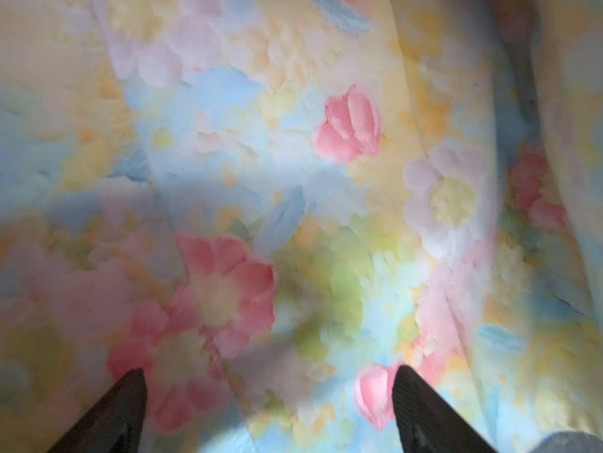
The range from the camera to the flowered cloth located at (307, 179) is 12.1 cm.
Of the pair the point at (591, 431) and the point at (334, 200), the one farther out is the point at (591, 431).
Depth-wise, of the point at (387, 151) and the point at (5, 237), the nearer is the point at (5, 237).
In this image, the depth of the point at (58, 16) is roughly 8.4 cm.
